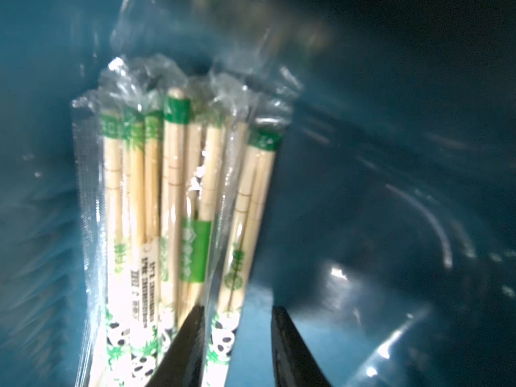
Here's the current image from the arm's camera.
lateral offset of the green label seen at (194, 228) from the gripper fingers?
16 millimeters left
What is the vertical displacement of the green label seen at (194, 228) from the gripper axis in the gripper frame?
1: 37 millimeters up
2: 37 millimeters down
1
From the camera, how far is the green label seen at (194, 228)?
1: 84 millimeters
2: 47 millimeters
1
